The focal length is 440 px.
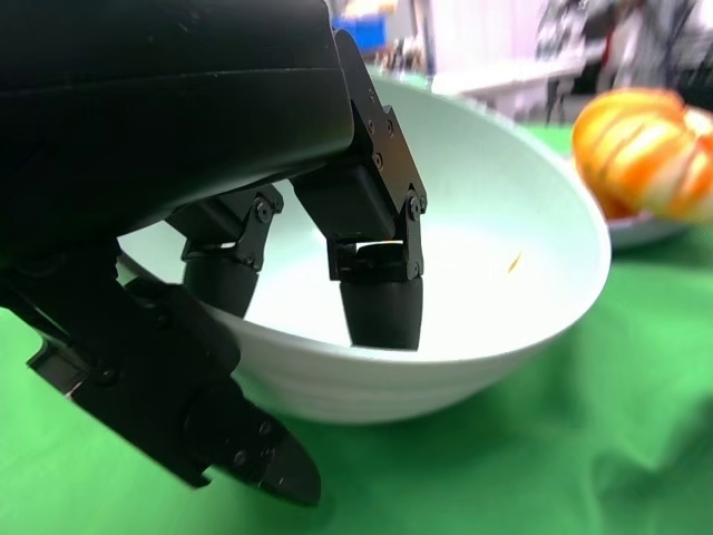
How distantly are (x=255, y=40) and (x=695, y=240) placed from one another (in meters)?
0.322

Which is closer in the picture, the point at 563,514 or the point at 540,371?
the point at 563,514

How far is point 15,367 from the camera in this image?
277 millimetres

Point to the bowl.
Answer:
(501, 301)

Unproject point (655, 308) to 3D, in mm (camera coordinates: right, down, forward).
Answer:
(155, 21, 228)

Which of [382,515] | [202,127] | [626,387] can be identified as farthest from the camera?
[626,387]

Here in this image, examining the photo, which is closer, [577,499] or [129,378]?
[129,378]

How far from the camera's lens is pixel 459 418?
18.3 centimetres

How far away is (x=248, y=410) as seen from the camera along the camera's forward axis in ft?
0.333

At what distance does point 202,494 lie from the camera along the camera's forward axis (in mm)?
168

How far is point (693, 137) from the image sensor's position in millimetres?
249

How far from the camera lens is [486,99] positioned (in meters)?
1.338

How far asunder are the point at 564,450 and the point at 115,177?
0.169 metres

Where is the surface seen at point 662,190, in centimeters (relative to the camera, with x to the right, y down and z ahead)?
(17.2, -4.5, 24.7)

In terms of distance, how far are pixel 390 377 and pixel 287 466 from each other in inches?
1.31

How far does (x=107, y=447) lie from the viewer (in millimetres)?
200

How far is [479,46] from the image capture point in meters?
3.760

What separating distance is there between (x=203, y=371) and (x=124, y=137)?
0.166 feet
